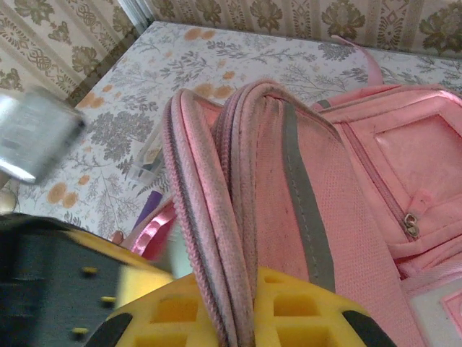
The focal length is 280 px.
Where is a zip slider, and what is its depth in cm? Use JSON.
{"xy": [409, 220], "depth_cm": 26.6}
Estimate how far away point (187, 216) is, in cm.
6.6
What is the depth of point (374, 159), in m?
0.291
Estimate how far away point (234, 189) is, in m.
0.079
